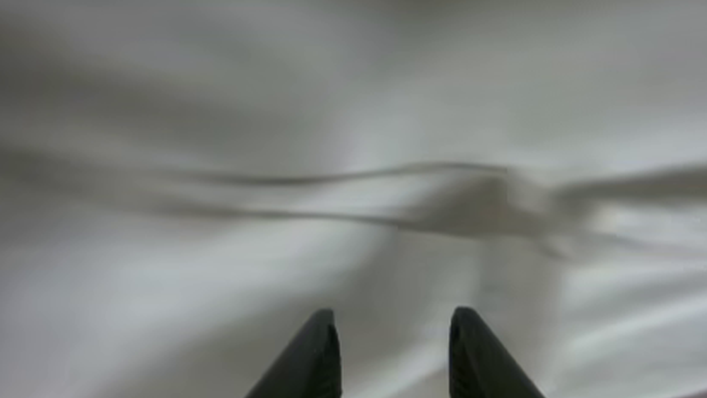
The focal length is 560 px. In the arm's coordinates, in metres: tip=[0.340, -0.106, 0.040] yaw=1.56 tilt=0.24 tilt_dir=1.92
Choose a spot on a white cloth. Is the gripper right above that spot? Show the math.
White cloth: pixel (649, 103)
Where the gripper would land: (354, 208)
Error right in the picture ≈ 0.080 m
Error up in the picture ≈ 0.022 m
Picture right, in the arm's axes = (cos(yaw), sin(yaw)) = (cos(1.56), sin(1.56)) = (0.011, 1.000)
Picture up, in the arm's axes = (-sin(yaw), cos(yaw)) = (-1.000, 0.011)
Move = error right · picture right + error up · picture up = 0.080 · (0.011, 1.000) + 0.022 · (-1.000, 0.011) = (-0.021, 0.080) m
Target = tip + move = (0.340, -0.106) + (-0.021, 0.080) = (0.319, -0.026) m
Distance to move = √((-0.021)² + 0.080²) = 0.083 m
Lined up (within 0.02 m)? 0.083 ≥ 0.02, so no
